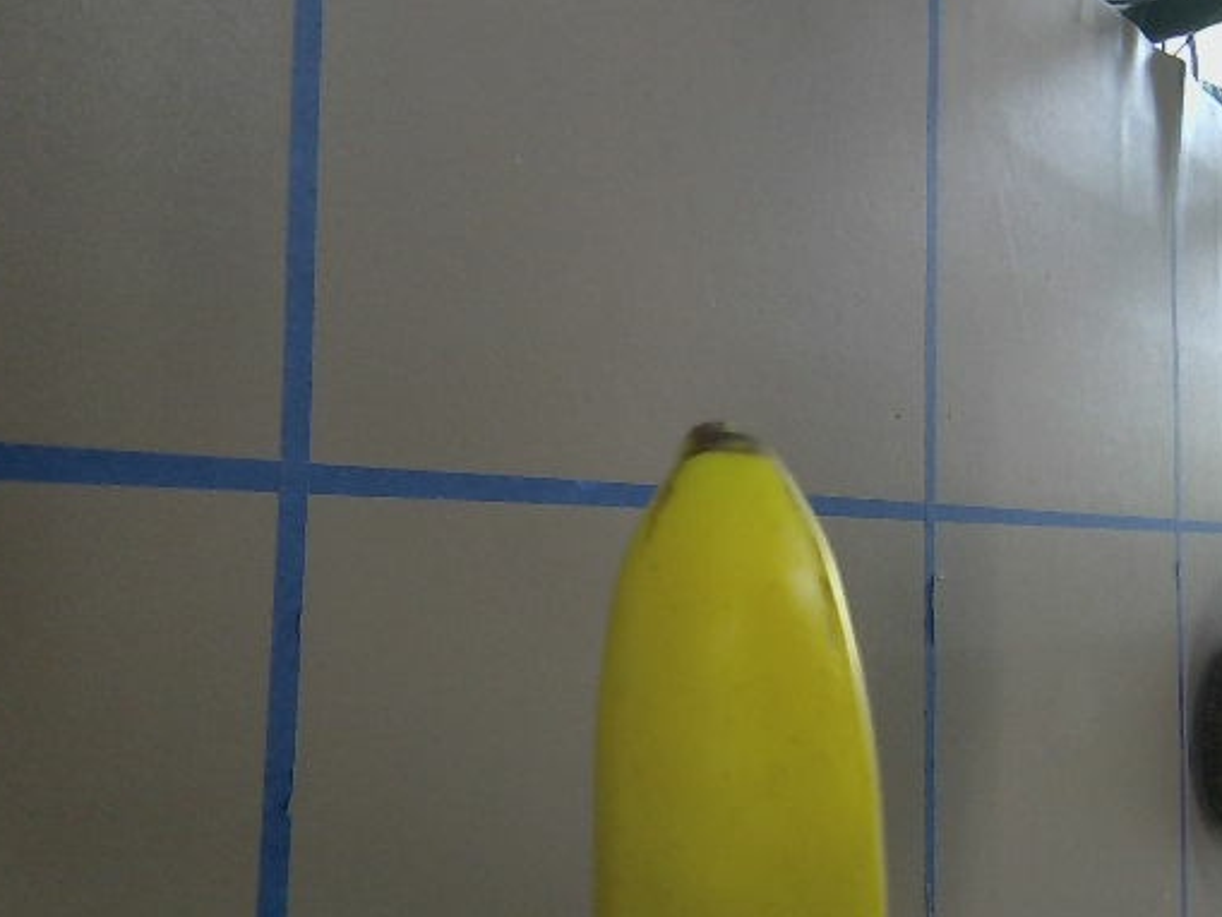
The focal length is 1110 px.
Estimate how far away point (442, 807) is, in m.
0.39
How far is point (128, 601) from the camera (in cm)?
31.8
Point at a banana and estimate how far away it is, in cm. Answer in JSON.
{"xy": [740, 874], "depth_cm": 13.0}
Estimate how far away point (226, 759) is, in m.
0.34
